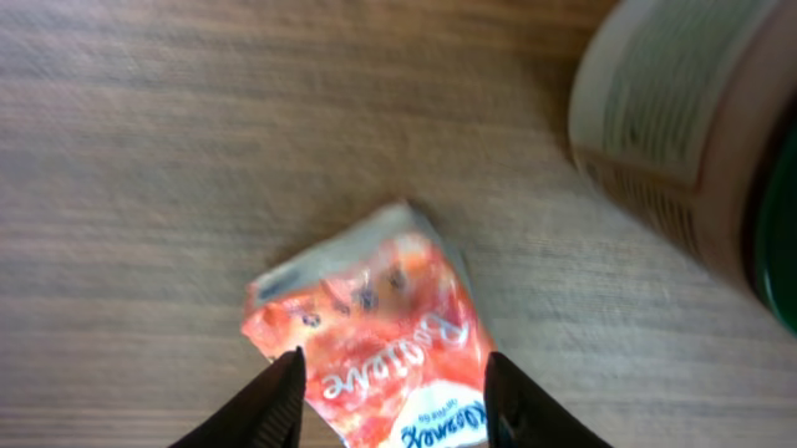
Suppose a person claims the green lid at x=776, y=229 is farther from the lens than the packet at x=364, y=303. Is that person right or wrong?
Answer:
wrong
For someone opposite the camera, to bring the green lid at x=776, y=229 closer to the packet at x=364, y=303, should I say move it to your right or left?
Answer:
right
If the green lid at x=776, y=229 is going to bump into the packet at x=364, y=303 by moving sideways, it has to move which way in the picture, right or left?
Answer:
left
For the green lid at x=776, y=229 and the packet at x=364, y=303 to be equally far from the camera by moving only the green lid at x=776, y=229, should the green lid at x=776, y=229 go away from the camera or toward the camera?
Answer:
away from the camera
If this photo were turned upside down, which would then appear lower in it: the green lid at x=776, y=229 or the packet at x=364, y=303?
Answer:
the green lid
